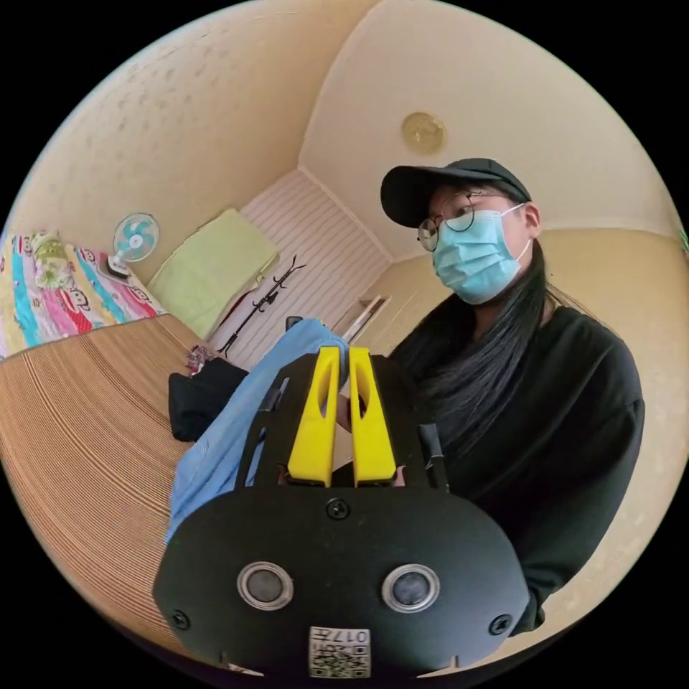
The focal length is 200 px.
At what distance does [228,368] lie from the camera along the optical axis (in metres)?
0.987

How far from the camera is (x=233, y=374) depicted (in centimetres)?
97.4

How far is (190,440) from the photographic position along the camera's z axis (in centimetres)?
57.7
